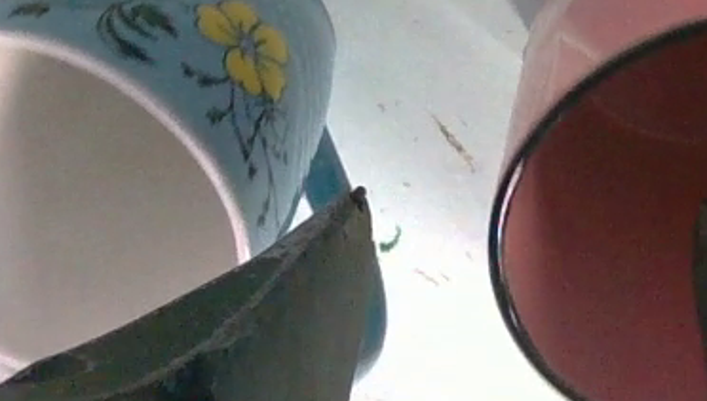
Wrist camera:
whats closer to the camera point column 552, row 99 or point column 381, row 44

point column 552, row 99

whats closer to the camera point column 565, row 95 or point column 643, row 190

point column 565, row 95

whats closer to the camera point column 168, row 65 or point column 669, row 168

point column 168, row 65

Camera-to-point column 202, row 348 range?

88 millimetres

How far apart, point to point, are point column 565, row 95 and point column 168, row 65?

77 millimetres

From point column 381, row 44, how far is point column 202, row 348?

174 millimetres

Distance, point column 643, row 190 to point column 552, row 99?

107 millimetres

